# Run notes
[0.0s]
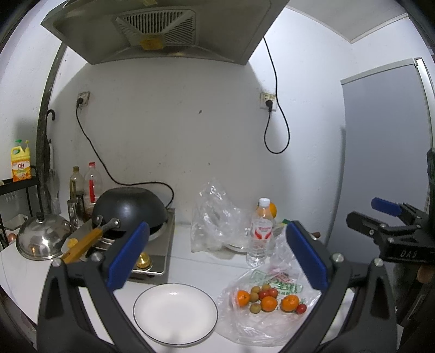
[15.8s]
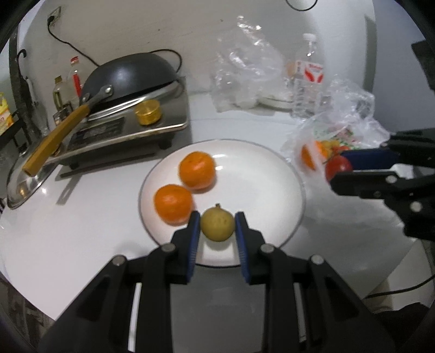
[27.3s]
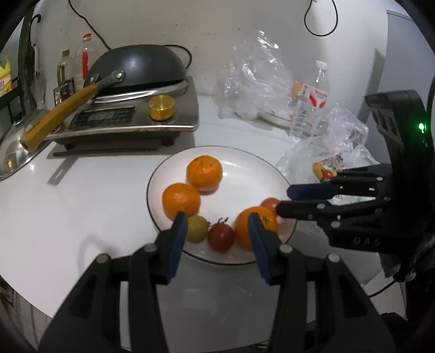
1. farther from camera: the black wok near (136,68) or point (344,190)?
The black wok near (136,68) is farther.
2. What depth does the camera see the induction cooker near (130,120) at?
8.5 inches or so.
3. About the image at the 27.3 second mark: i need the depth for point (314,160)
Depth: 12.4 inches.
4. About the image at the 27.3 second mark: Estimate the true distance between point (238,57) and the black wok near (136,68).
~10.0 inches
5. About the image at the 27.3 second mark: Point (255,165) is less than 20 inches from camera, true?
Yep
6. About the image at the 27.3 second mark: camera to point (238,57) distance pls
Its depth is about 13.8 inches.
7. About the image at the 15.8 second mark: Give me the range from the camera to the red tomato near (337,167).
Depth: 4.0 inches.
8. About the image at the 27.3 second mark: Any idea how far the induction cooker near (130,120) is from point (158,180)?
Roughly 4.4 inches.
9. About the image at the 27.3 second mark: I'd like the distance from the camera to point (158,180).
About 7.4 inches from the camera.
